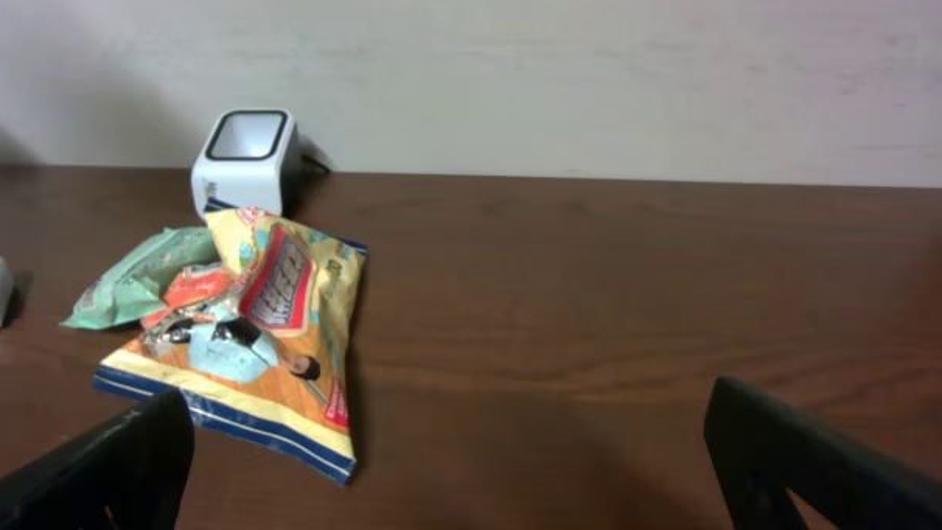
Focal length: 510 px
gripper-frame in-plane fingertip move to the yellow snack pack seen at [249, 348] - left: 10 cm, then down: 8 cm
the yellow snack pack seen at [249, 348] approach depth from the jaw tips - 14 cm
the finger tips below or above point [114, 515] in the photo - above
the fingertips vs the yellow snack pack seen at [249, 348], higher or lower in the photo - lower
